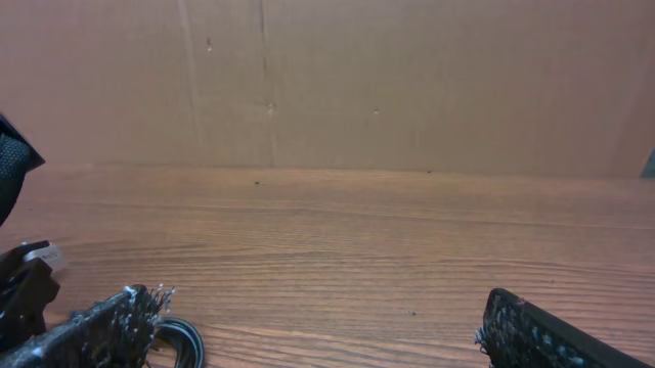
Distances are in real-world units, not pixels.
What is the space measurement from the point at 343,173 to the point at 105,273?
392 millimetres

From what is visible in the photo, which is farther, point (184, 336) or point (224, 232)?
point (224, 232)

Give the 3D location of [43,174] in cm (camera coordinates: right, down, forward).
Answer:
(-55.2, -1.6, 64.5)

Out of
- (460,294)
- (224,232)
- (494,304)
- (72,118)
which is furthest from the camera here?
(72,118)

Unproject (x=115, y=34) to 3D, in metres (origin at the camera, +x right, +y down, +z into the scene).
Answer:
(-0.371, -0.263, 0.583)

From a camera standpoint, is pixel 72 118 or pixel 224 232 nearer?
pixel 224 232

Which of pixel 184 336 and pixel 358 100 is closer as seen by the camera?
pixel 184 336

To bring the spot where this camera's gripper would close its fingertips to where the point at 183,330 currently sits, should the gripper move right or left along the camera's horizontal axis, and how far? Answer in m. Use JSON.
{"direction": "left", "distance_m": 0.124}

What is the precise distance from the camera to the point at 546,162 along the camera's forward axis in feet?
1.926

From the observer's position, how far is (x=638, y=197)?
0.511 m

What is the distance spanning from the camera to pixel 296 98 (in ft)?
1.947

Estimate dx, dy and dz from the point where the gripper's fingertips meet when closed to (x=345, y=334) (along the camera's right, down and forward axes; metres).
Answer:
(0.019, 0.104, 0.206)

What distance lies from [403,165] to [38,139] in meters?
0.751

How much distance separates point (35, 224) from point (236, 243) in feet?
1.035

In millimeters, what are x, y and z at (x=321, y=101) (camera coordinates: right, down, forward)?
(-5, -143, 591)

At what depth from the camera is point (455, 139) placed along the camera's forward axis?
0.589 m

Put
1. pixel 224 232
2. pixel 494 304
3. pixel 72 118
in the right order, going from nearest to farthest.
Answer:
pixel 494 304
pixel 224 232
pixel 72 118

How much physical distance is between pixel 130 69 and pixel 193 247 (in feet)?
1.292

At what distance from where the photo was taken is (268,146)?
2.085 feet

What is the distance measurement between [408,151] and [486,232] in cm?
21.9

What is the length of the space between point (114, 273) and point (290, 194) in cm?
26.4

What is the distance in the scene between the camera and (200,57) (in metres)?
0.584

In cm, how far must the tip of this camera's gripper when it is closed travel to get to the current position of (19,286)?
23.0

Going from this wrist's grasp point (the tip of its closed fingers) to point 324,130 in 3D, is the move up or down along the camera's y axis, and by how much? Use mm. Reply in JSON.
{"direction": "up", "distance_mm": 130}

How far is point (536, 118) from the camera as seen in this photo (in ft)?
1.834

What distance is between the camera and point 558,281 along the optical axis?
0.354 meters

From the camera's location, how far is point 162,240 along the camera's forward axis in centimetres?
43.8
